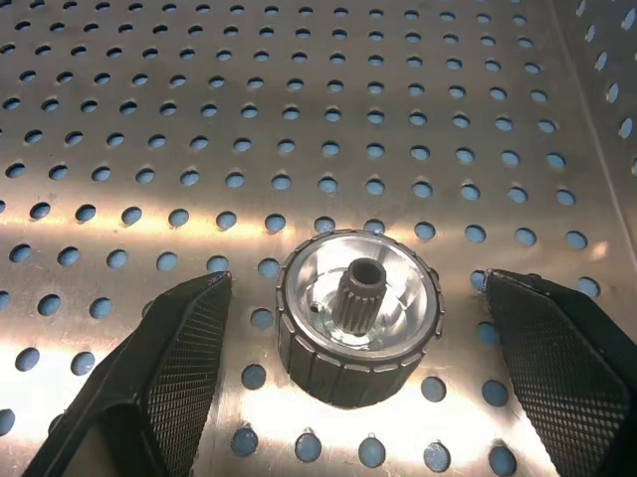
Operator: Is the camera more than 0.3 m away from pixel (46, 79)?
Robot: nope
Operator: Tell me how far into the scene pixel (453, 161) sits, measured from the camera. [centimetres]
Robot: roughly 13.2 cm
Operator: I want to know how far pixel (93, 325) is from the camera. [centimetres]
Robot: roughly 10.4 cm
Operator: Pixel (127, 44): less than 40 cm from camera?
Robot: yep
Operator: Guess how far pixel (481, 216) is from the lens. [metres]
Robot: roughly 0.123 m
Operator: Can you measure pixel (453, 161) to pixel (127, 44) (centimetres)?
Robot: roughly 14.1 cm
